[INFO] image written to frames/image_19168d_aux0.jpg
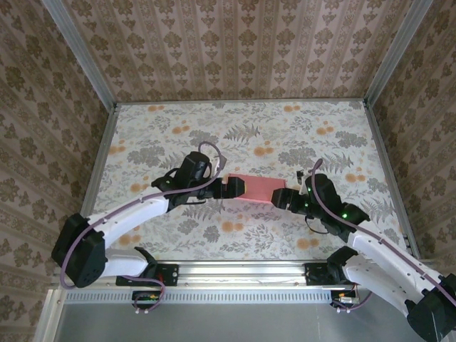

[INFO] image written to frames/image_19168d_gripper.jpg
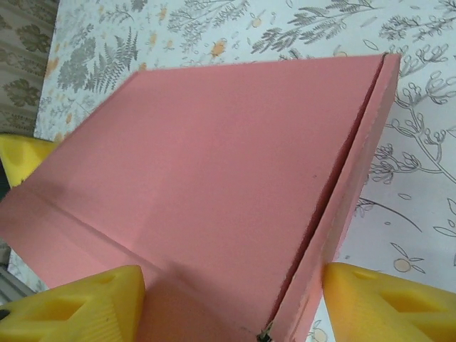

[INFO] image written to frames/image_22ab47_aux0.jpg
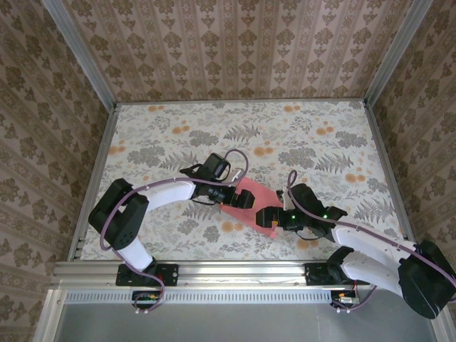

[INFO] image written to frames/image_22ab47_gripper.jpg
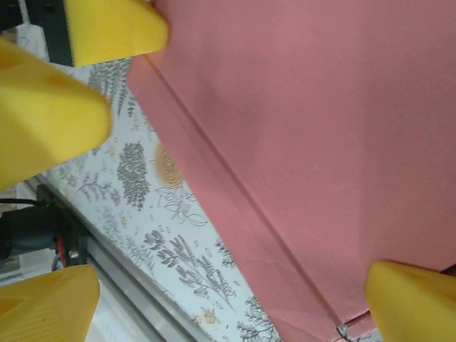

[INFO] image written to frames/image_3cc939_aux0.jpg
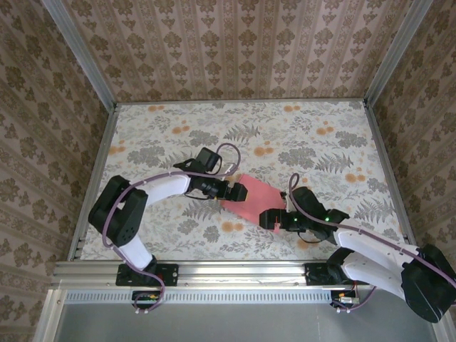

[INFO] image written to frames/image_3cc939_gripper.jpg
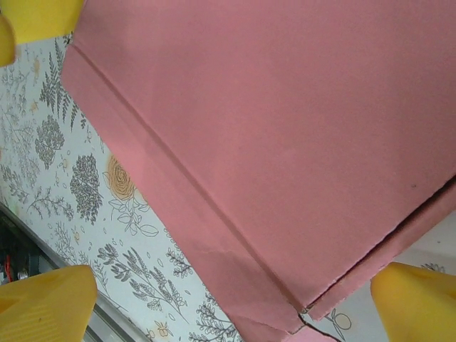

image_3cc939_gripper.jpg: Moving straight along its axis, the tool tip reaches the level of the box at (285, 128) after 2 centimeters.
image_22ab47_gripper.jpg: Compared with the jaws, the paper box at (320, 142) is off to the right.
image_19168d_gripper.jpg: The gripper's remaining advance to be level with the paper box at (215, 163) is 4 centimeters.
